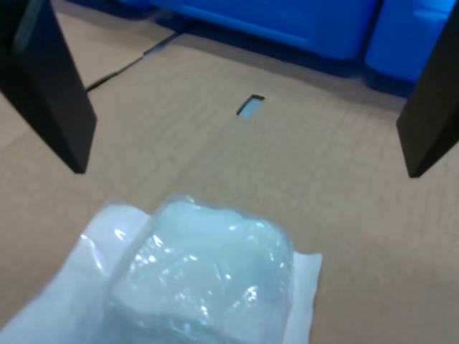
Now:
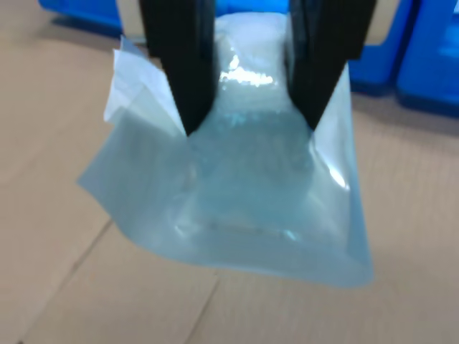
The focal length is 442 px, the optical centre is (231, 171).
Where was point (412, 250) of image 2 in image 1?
[375, 231]
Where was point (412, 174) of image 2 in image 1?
[378, 152]
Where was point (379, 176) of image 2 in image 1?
[338, 151]
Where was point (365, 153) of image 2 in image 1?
[324, 126]
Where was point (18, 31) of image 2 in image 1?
out of view
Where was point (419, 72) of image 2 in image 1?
[392, 39]
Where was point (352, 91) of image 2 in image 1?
[315, 68]
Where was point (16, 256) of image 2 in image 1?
out of view
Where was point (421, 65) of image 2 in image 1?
[394, 30]
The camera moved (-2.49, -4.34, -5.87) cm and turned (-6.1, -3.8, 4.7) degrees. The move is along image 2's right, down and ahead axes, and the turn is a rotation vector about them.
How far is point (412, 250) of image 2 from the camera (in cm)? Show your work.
In image 1: (375, 231)
Lens distortion: small
Without the rotation = (375, 231) rotated by (6.1, 3.8, -4.7) degrees = (410, 171)
Shift in y = 171 - 250 = -79 px
Pixels from centre = 171 - 171 = 0 px
Depth = (focal length · move down - pixels from centre · move ahead) / shift = (442 · (-4.34) - 0 · (-5.87)) / (-79) = (-1918.28 - 0) / (-79) = -1918.28 / (-79) = 24.3 cm
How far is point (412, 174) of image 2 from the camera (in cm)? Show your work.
In image 1: (378, 152)
Lens distortion: small
Without the rotation = (378, 152) rotated by (6.1, 3.8, -4.7) degrees = (409, 90)
Shift in y = 90 - 174 = -84 px
Pixels from centre = 90 - 171 = -81 px
Depth = (focal length · move down - pixels from centre · move ahead) / shift = (442 · (-4.34) - (-81) · (-5.87)) / (-84) = (-1918.28 - 475.47) / (-84) = -2393.75 / (-84) = 28.5 cm
